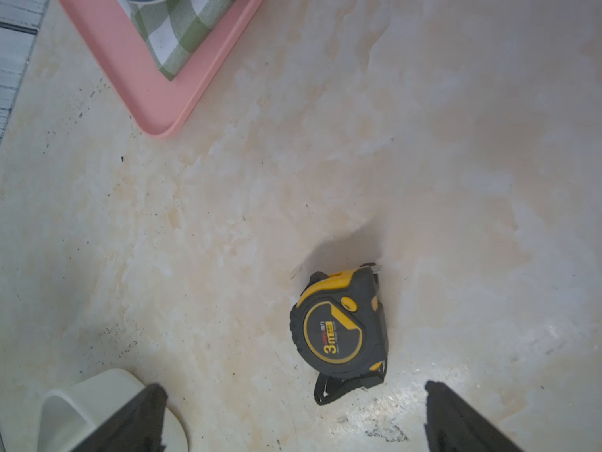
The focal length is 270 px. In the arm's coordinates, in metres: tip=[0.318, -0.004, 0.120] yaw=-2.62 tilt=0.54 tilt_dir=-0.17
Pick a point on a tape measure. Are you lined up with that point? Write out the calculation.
Tape measure: at (338, 329)
Spot straight below the gripper: (351, 309)
Error right in the image ~ -0.007 m
Error up in the image ~ -0.013 m
Image right, in the arm's axes = (cos(yaw), sin(yaw)) = (cos(-2.62), sin(-2.62)) = (-0.867, -0.498)
Image up, in the arm's axes = (-sin(yaw), cos(yaw)) = (0.498, -0.867)
Move = error right * image right + error up * image up = -0.007 * (-0.867, -0.498) + (-0.013) * (0.498, -0.867) = (0.000, 0.015) m
Target = tip + move = (0.318, -0.004) + (0.000, 0.015) = (0.318, 0.011) m
Length of the move = sqrt(0.000**2 + 0.015**2) = 0.015 m
Lined up (within 0.02 m)? 0.015 < 0.02, so yes
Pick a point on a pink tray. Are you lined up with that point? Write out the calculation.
Pink tray: at (161, 101)
Spot straight below the gripper: (351, 309)
Error right in the image ~ -0.185 m
Error up in the image ~ 0.143 m
Image right, in the arm's axes = (cos(yaw), sin(yaw)) = (cos(-2.62), sin(-2.62)) = (-0.867, -0.498)
Image up, in the arm's axes = (-sin(yaw), cos(yaw)) = (0.498, -0.867)
Move = error right * image right + error up * image up = -0.185 * (-0.867, -0.498) + 0.143 * (0.498, -0.867) = (0.232, -0.032) m
Target = tip + move = (0.318, -0.004) + (0.232, -0.032) = (0.550, -0.036) m
Length of the move = sqrt(0.232**2 + (-0.032)**2) = 0.234 m
Lined up (within 0.02 m)? 0.234 >= 0.02, so no
